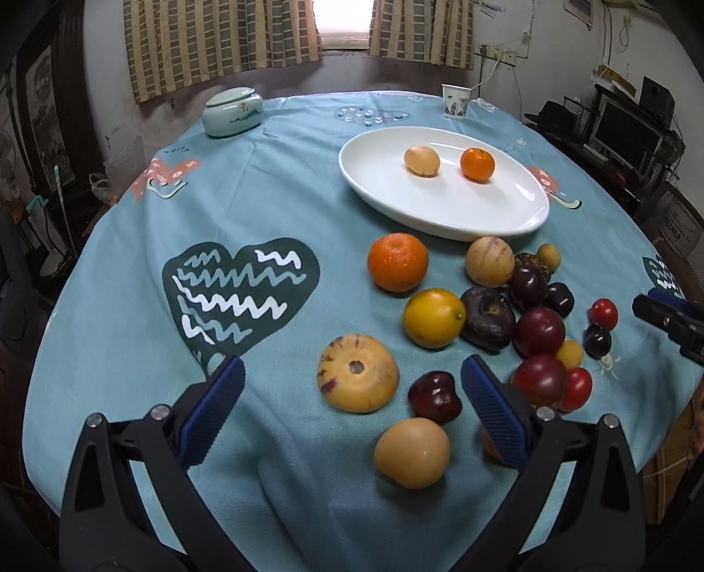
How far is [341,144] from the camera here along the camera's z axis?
1.272ft

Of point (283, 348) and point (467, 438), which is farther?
point (283, 348)

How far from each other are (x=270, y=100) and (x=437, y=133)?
1.768 ft

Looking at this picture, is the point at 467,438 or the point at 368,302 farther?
the point at 368,302

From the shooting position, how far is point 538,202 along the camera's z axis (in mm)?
256

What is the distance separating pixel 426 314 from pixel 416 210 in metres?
0.143

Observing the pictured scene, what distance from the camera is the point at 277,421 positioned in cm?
13.8

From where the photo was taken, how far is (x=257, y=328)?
0.595 ft

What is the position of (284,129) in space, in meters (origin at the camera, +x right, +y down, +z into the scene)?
(-0.127, -0.285, 0.448)

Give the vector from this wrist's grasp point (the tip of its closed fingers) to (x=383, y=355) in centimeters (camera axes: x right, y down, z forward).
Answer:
(1.7, 0.6, 1.0)

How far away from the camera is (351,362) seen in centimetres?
13.9

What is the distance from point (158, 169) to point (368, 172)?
35.1 centimetres

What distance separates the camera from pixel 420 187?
296 millimetres

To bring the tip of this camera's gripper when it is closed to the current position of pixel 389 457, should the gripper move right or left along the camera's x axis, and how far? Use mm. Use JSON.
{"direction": "right", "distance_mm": 18}

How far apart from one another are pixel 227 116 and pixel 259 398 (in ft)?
1.672

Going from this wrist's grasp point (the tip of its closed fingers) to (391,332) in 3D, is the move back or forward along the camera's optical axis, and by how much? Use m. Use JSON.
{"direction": "forward", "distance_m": 0.050}

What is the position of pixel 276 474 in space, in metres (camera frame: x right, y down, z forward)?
(-0.041, 0.107, 0.116)

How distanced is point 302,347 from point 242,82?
1.255 m

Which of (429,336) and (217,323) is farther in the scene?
(217,323)

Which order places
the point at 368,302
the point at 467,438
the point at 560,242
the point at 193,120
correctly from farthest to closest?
the point at 193,120, the point at 560,242, the point at 368,302, the point at 467,438

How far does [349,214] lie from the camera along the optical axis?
0.873 feet

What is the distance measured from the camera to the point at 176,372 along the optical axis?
6.09 inches

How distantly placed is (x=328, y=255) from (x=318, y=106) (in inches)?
19.80

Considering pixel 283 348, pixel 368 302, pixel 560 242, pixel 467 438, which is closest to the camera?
pixel 467 438

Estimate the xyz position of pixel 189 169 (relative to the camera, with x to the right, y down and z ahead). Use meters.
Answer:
(-0.260, -0.177, 0.353)

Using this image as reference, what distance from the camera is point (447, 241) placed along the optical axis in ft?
0.794

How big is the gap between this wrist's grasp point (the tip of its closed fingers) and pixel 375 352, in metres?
0.017
